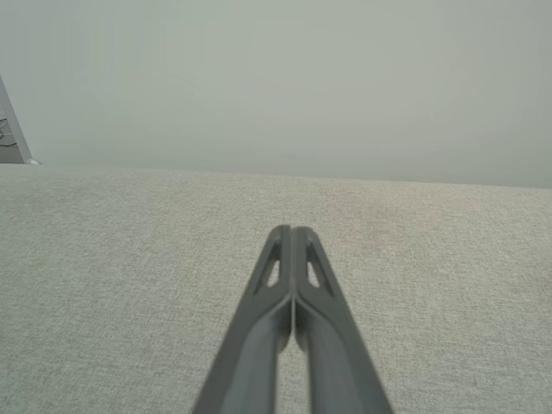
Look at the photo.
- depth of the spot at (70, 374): 244 millimeters.
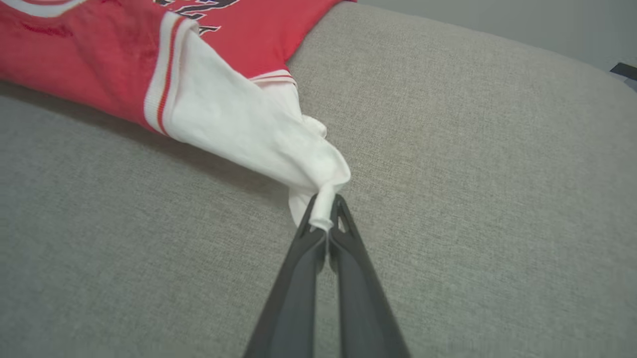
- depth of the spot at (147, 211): 157 millimeters.
